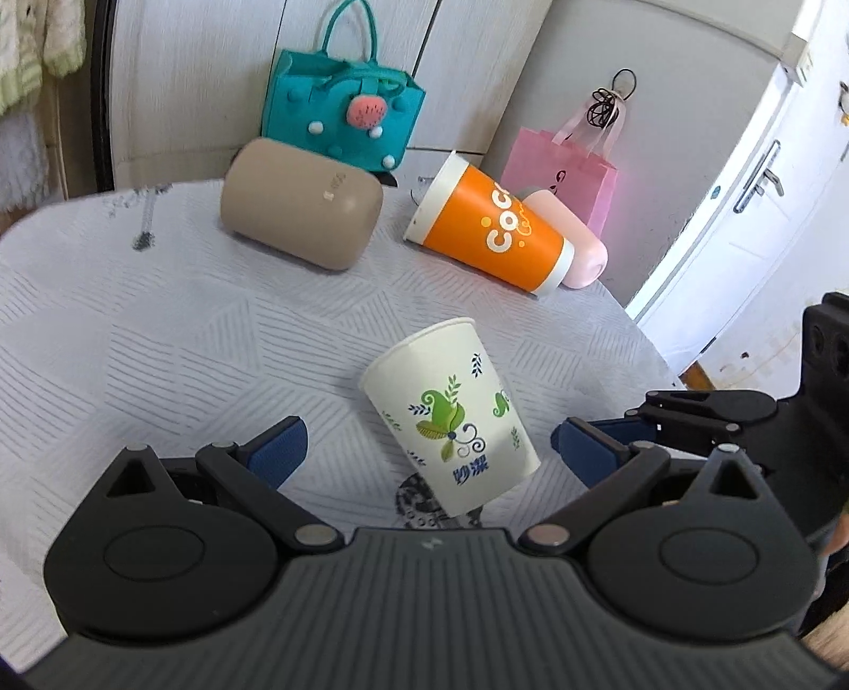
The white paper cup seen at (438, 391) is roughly 0.053 meters across.
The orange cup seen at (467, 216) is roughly 0.068 meters across.
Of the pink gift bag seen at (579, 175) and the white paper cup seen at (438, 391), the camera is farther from the pink gift bag.
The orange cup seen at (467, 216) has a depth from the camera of 0.302 meters.
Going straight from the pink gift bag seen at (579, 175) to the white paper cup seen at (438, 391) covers 0.832 meters.
